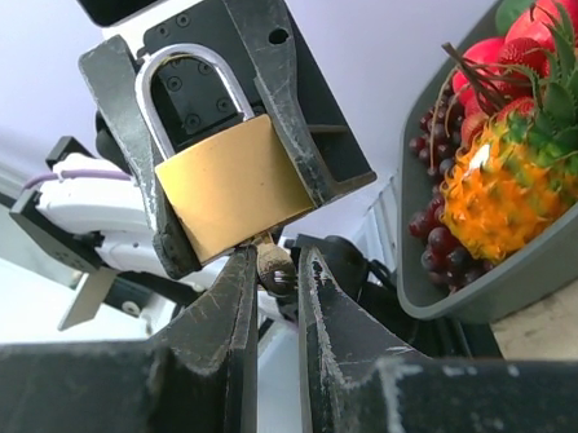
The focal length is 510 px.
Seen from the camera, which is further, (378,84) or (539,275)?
(378,84)

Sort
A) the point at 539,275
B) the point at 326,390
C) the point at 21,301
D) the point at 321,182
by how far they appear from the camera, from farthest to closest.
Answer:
the point at 21,301 > the point at 539,275 > the point at 321,182 > the point at 326,390

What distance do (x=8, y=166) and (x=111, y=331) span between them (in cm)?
257.7

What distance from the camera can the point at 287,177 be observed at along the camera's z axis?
143 millimetres

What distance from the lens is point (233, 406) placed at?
0.227ft

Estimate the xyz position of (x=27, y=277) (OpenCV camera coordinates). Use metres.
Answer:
(-1.395, 0.324, 2.705)

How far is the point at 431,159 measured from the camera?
1.874 feet

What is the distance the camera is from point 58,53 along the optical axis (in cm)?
60.4

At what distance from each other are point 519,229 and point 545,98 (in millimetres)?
88

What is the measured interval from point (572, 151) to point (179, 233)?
28.6 cm

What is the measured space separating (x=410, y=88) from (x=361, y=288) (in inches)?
12.92

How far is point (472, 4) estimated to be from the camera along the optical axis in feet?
2.041

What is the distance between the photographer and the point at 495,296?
1.231ft

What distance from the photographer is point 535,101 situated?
1.111 feet

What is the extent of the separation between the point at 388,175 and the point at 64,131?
452 millimetres

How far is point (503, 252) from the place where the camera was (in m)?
0.351

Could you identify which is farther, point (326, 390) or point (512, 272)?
point (512, 272)

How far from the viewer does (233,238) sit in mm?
139

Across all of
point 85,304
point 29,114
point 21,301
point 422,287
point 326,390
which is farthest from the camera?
point 21,301

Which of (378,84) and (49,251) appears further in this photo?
(378,84)

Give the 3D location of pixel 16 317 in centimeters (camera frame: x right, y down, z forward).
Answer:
(-135.2, 49.9, 251.4)

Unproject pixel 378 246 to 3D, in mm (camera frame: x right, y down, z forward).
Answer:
(121, 40, 695)

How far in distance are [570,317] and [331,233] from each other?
0.477 metres
